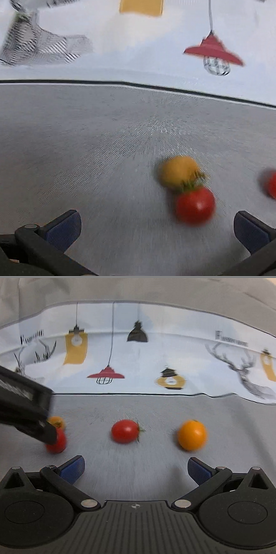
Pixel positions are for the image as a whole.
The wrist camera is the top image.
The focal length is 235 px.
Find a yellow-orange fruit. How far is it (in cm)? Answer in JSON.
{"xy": [177, 172], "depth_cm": 17.6}
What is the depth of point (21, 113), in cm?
19.7
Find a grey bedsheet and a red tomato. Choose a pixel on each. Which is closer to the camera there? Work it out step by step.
Grey bedsheet: at (39, 150), depth: about 18.5 cm
Red tomato: at (194, 204), depth: about 16.3 cm
Depths: 16.3 < 18.5
Closer to the camera: red tomato
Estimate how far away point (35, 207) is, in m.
0.164
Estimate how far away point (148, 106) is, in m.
0.220
